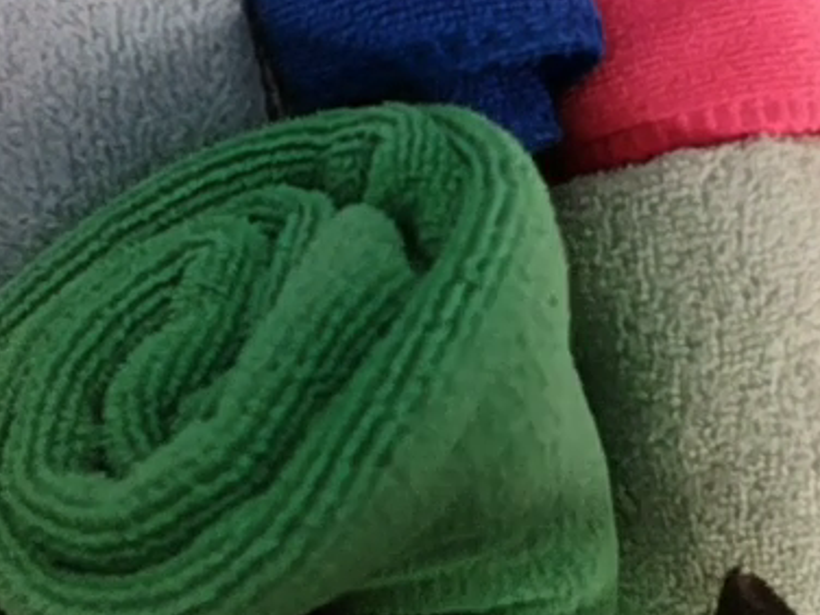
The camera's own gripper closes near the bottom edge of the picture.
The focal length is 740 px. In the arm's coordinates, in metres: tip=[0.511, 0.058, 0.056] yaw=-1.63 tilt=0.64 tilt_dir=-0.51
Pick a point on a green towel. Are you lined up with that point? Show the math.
Green towel: pixel (280, 393)
Going straight down, the gripper lands at: (511, 612)
Offset right in the image: about -0.030 m
Offset up in the image: about 0.034 m
Image right, in the arm's axes = (cos(yaw), sin(yaw)) = (cos(-1.63), sin(-1.63)) = (-0.059, -0.998)
Image up, in the arm's axes = (-sin(yaw), cos(yaw)) = (0.998, -0.059)
Move = offset right * image right + offset up * image up = -0.030 * (-0.059, -0.998) + 0.034 * (0.998, -0.059) = (0.036, 0.028) m
New position = tip + move = (0.511, 0.058) + (0.036, 0.028) = (0.547, 0.086) m
Length of the move = sqrt(0.036^2 + 0.028^2) = 0.046 m
Lined up (within 0.02 m)? 0.046 >= 0.02, so no
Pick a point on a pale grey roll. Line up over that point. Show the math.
Pale grey roll: pixel (62, 29)
Going straight down, the gripper lands at: (511, 612)
Offset right in the image: about -0.058 m
Offset up in the image: about 0.074 m
Image right, in the arm's axes = (cos(yaw), sin(yaw)) = (cos(-1.63), sin(-1.63)) = (-0.059, -0.998)
Image up, in the arm's axes = (-sin(yaw), cos(yaw)) = (0.998, -0.059)
Move = offset right * image right + offset up * image up = -0.058 * (-0.059, -0.998) + 0.074 * (0.998, -0.059) = (0.077, 0.054) m
New position = tip + move = (0.511, 0.058) + (0.077, 0.054) = (0.588, 0.112) m
Length of the move = sqrt(0.077^2 + 0.054^2) = 0.094 m
Lined up to begin with (within 0.02 m)? 0.094 >= 0.02, so no
